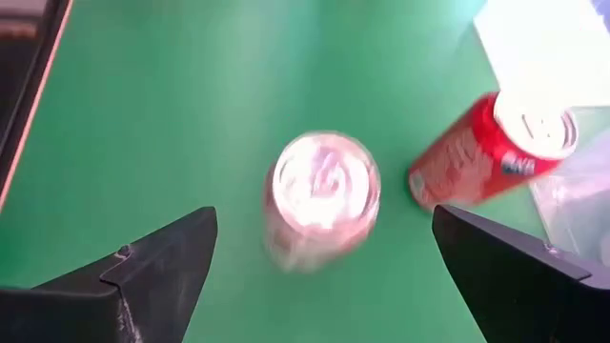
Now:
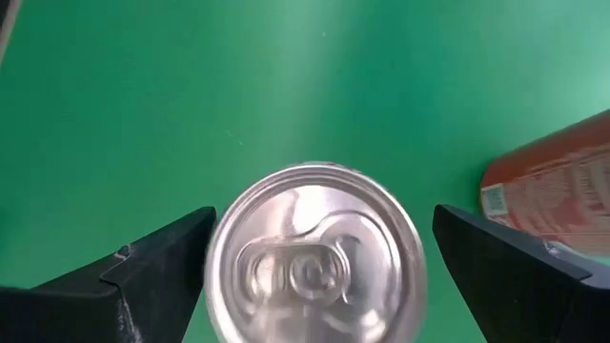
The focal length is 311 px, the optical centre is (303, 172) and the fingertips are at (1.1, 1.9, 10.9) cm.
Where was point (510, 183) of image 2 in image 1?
[423, 166]
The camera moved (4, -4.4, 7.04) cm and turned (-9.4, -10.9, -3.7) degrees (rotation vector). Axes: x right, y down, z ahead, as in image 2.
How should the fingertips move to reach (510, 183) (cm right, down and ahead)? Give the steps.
In image 1: (423, 166)
Lens distortion: small
Without the rotation = (423, 166) rotated by (9.4, 10.9, 3.7) degrees = (502, 122)
Parallax in y = 122 - 183 = -61 px
Pixels from centre = 122 - 172 = -50 px
Depth = (focal length × move down - pixels from centre × move ahead) / parallax = (311 × (-4.4) - (-50) × 7.04) / (-61) = (-1368.4 - (-352)) / (-61) = -1016.4 / (-61) = 16.7 cm
Right of the camera = (x - centre x) × depth / focal length = (510 - 303) × 16.7 / 311 = 11.1 cm
Down from the camera = (y - centre y) × depth / focal length = (183 - 172) × 16.7 / 311 = 0.6 cm
From the fingertips = (right, down, depth) - fingertips = (11.1, 0.6, 16.7) - (1.1, 1.9, 10.9) = (10.0, -1.3, 5.8) cm
Between the fingers? no
